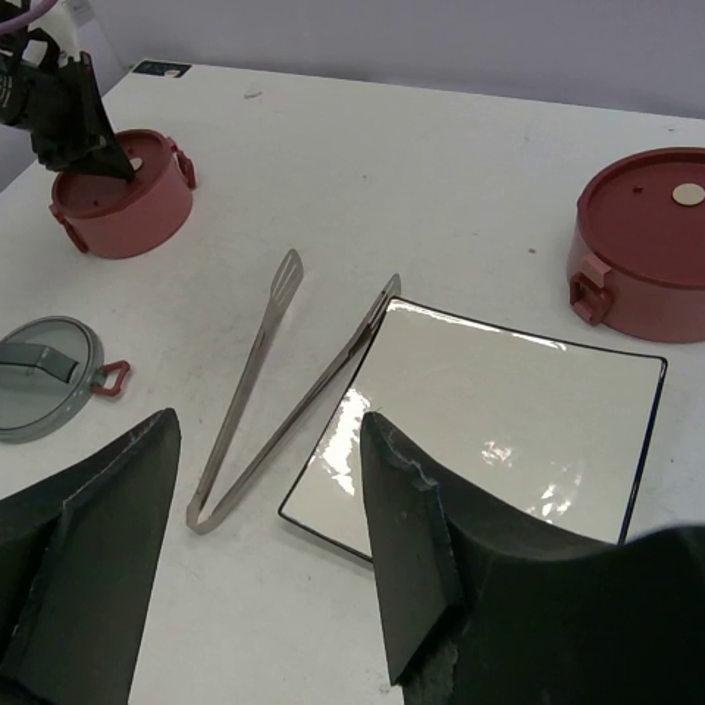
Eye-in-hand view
I need to line up with the looped handle @ (124, 367). How far sideways?
Left by 158 millimeters.
Measure the gap from the fingertips to the lid @ (671, 216).
424 millimeters.
How far into the scene is the looped handle @ (124, 367), counting from the camera?
555 millimeters.
